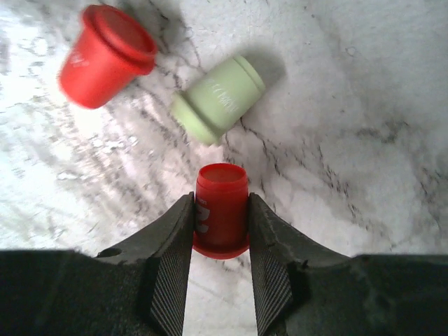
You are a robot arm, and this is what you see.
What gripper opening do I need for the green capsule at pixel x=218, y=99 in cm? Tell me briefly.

To grasp the green capsule at pixel x=218, y=99, the gripper must open about 3.0 centimeters.

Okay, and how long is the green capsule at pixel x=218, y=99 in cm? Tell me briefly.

The longest side of the green capsule at pixel x=218, y=99 is approximately 4.5 centimeters.

